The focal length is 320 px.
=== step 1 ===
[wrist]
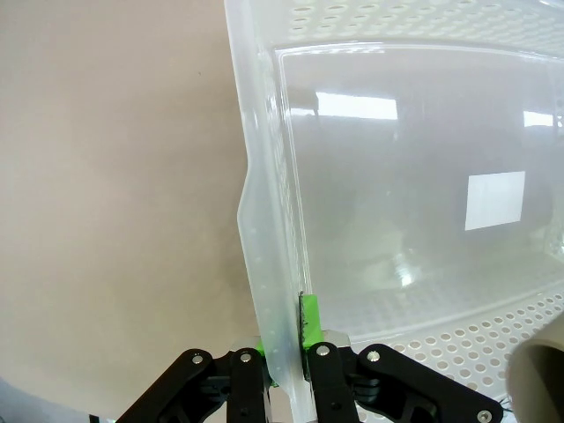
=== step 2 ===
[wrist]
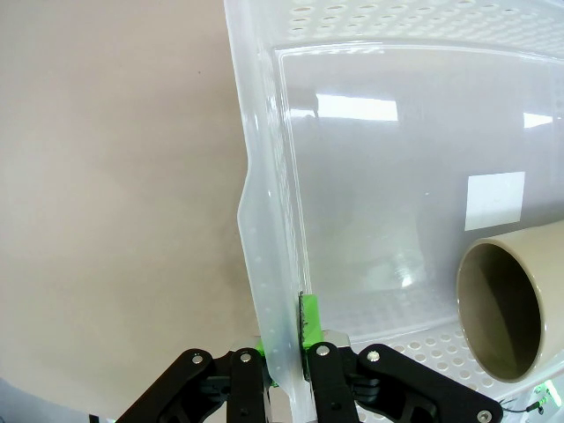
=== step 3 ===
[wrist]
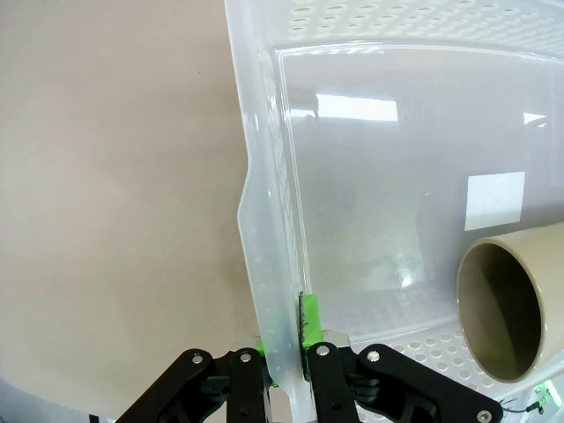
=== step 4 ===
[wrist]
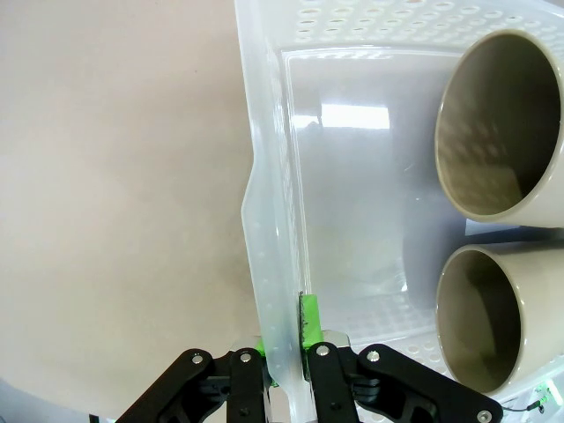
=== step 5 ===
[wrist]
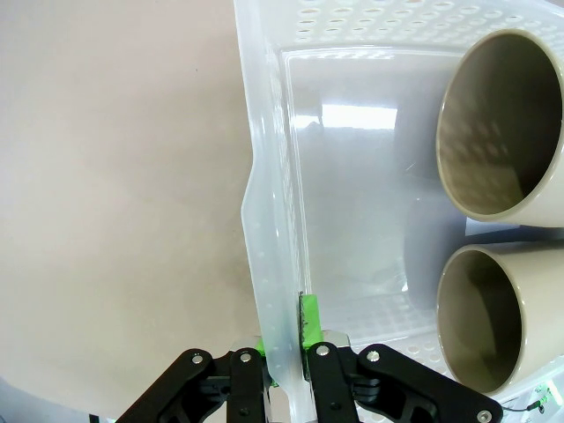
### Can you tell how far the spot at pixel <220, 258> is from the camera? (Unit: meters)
About 0.20 metres.

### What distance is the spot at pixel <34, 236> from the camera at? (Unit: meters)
Estimated at 0.20 metres.

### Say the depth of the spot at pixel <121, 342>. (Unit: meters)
Close to 0.23 metres.

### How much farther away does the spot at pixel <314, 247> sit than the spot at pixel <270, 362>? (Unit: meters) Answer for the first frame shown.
Roughly 0.10 metres farther from the camera.

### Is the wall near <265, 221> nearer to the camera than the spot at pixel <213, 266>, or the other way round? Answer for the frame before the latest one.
Pretty sure it's the wall near <265, 221>.

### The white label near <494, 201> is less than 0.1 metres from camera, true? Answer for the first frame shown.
no

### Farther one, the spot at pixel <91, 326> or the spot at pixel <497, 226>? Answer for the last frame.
The spot at pixel <91, 326> is further away.

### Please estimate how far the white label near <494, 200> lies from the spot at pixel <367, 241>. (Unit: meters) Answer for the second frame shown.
I'd say 0.09 metres.

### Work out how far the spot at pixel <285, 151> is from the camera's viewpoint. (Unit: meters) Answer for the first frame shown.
Roughly 0.18 metres.

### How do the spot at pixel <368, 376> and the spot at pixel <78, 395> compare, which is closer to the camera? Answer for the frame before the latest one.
The spot at pixel <368, 376> is closest.

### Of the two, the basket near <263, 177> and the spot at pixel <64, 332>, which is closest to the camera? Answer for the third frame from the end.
The basket near <263, 177> is nearer the lens.

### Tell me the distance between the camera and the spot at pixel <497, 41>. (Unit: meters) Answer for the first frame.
I'd say 0.14 metres.

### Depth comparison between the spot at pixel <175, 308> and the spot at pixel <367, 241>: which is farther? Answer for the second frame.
The spot at pixel <175, 308> is more distant.

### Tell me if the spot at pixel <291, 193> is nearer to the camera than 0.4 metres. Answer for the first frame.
yes

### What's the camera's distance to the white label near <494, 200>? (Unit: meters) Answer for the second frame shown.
0.18 metres.

